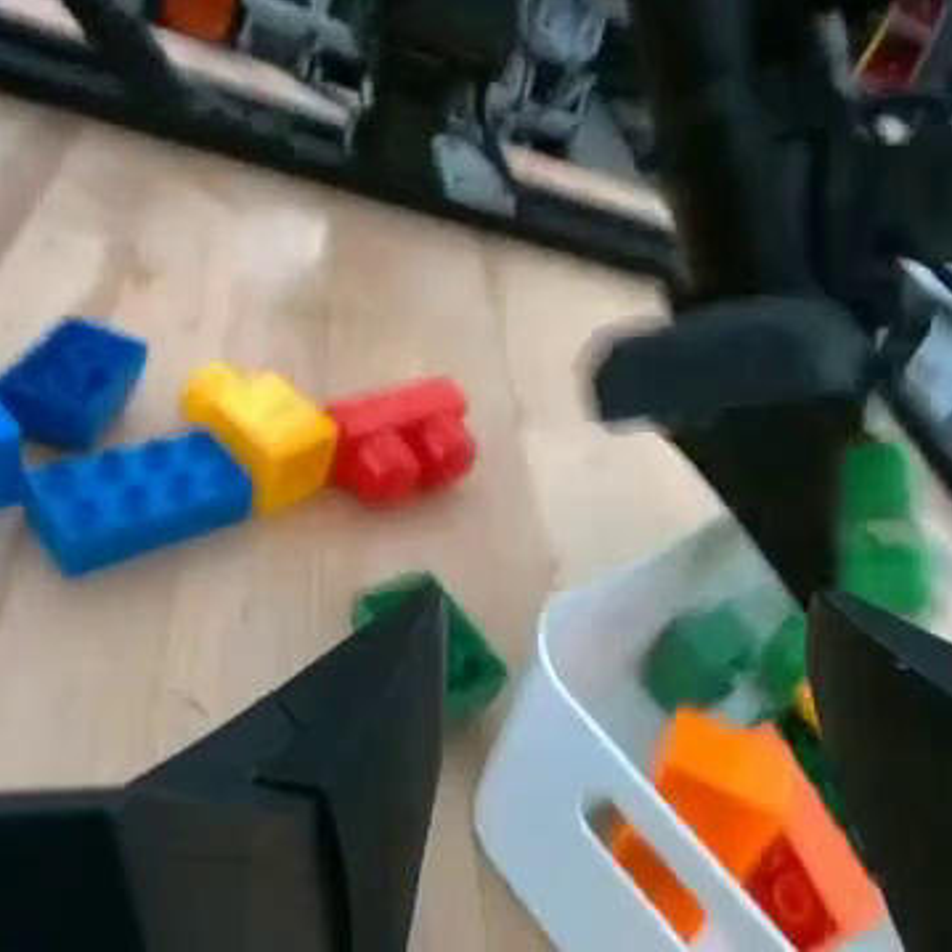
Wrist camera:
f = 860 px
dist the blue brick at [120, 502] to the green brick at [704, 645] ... 19 cm
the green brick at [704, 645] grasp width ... 3 cm
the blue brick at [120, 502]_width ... 4 cm
